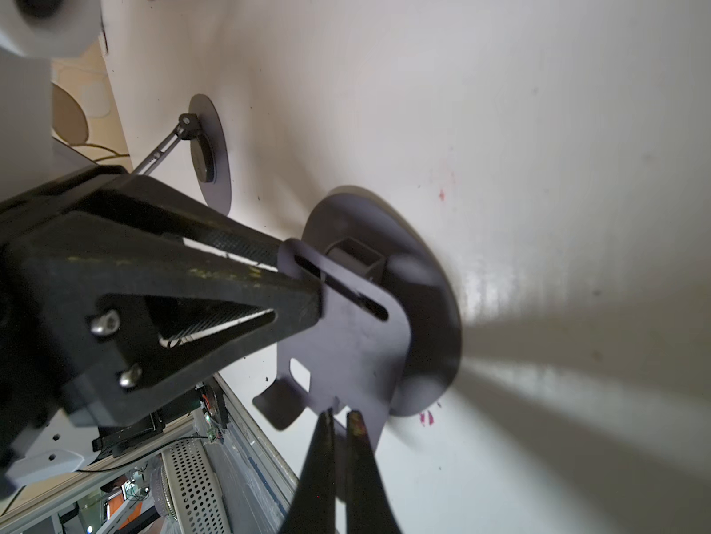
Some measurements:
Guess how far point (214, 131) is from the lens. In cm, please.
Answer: 19.1
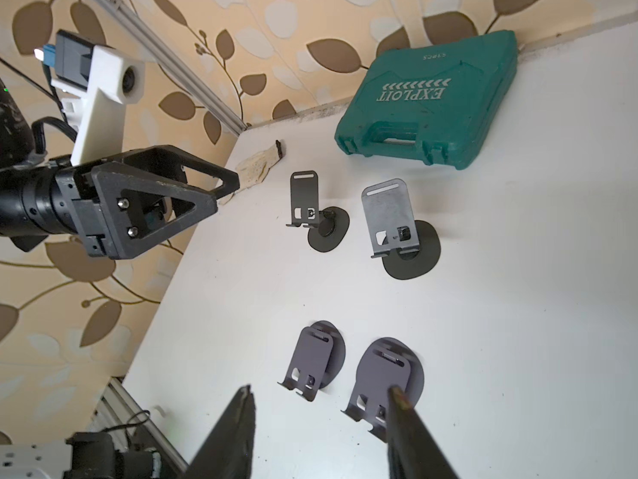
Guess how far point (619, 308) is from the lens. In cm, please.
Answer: 26.2
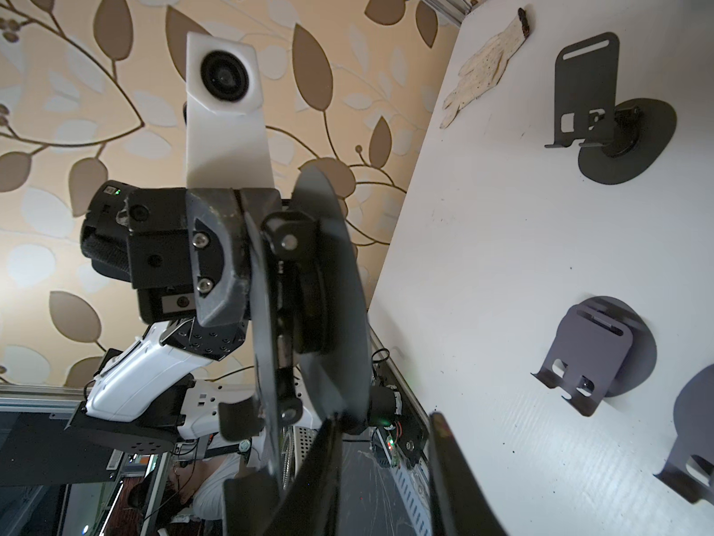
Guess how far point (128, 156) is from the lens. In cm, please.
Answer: 62.7
